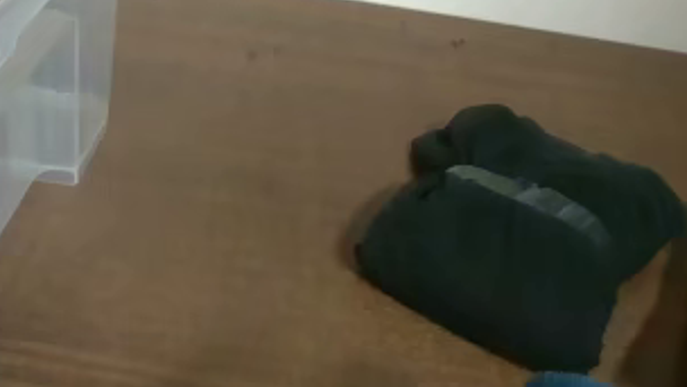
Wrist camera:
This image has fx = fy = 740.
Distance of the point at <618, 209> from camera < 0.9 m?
Yes.
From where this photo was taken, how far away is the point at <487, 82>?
0.536 m.
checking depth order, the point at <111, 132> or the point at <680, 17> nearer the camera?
The point at <111, 132>.
